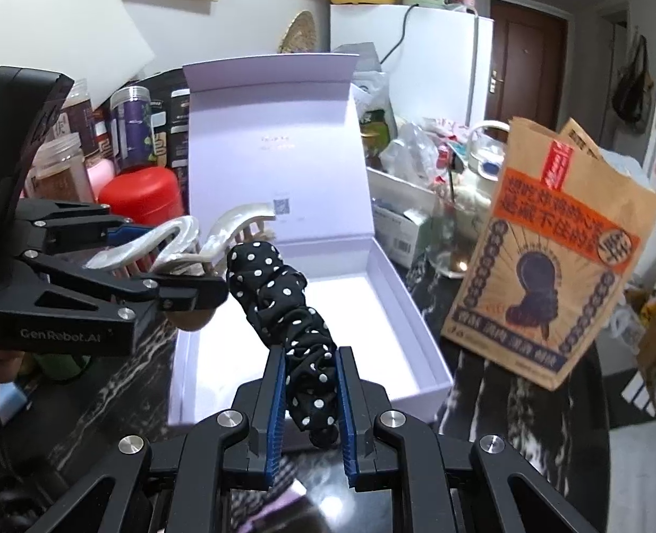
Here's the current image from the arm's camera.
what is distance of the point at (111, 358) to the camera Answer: 12 in
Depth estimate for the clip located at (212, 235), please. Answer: 7 in
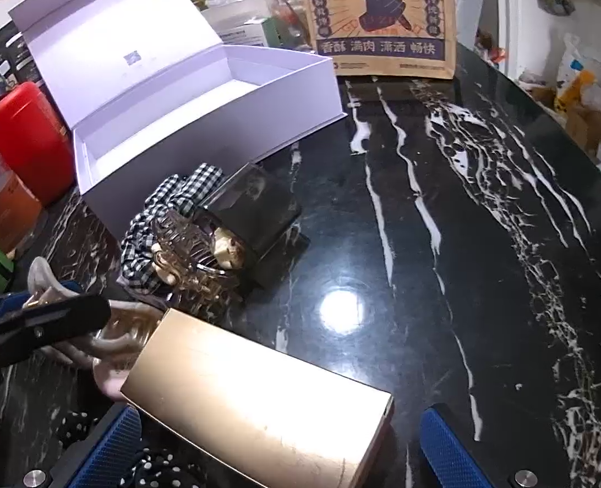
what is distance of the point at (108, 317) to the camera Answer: 6 in
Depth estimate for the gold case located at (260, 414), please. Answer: 4 in
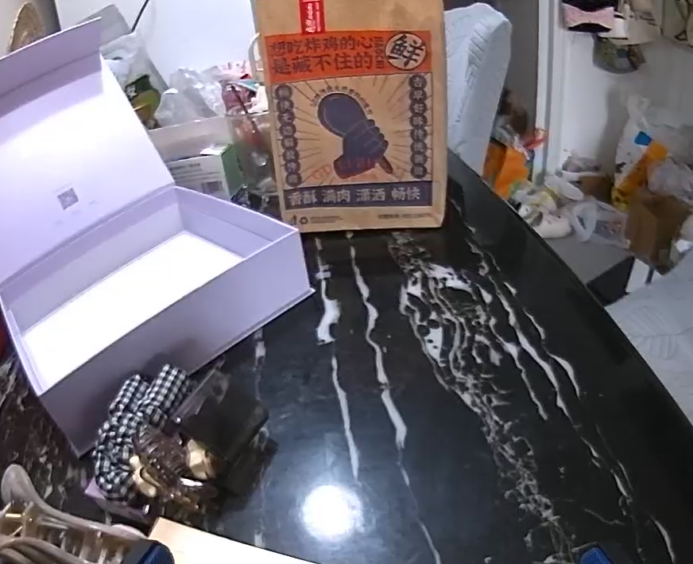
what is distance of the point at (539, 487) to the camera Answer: 9 in
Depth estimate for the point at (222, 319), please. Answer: 14 in
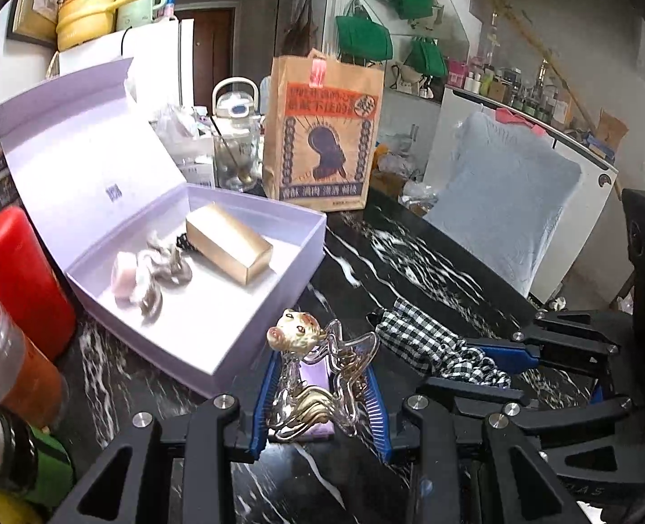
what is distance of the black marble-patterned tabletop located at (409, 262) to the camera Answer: 14 in
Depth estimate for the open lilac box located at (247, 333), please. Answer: 8 in
